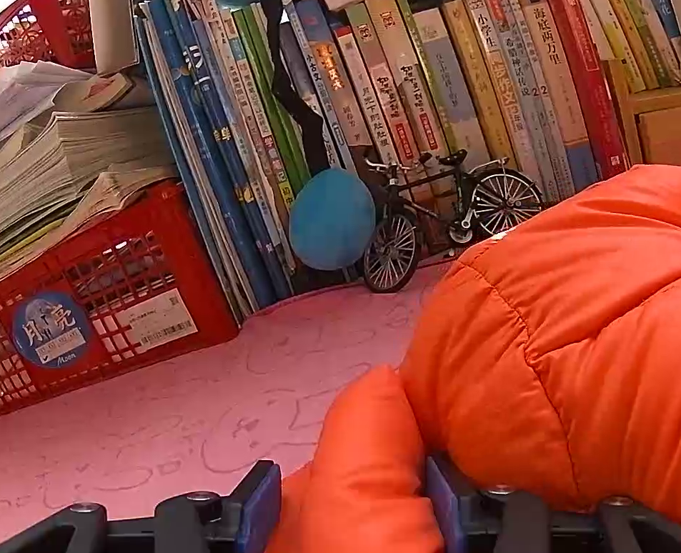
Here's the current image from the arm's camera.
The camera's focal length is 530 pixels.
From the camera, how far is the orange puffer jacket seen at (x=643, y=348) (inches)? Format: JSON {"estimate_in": 4.1}
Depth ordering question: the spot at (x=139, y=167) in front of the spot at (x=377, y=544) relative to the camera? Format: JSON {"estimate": false}
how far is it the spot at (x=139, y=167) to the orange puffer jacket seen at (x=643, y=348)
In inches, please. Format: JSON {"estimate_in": 15.3}
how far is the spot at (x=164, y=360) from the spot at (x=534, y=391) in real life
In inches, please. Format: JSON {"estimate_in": 15.0}
